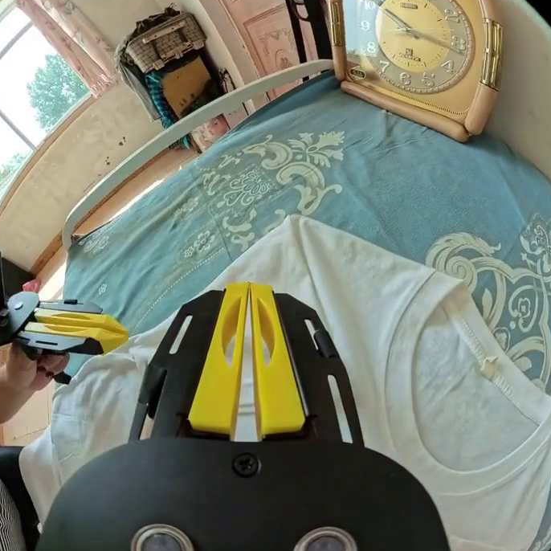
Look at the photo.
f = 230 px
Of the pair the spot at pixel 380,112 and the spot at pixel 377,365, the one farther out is the spot at pixel 380,112.
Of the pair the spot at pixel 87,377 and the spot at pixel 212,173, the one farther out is the spot at pixel 212,173.
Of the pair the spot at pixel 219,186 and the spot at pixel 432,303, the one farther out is the spot at pixel 219,186.
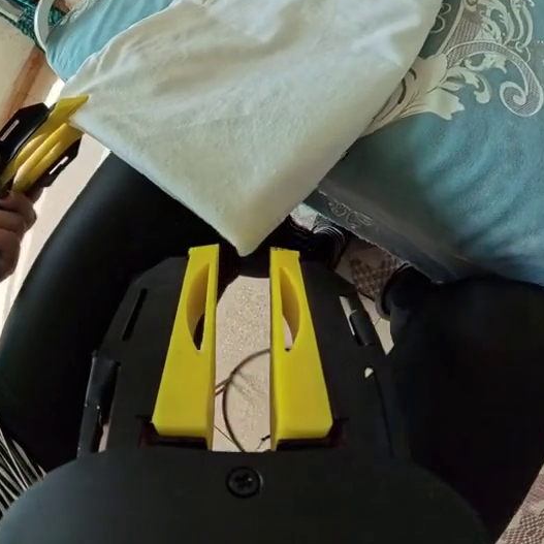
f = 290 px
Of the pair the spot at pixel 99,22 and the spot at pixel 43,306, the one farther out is the spot at pixel 99,22.
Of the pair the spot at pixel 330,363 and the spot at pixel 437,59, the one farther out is the spot at pixel 437,59.
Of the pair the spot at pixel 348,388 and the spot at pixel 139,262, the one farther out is the spot at pixel 139,262.
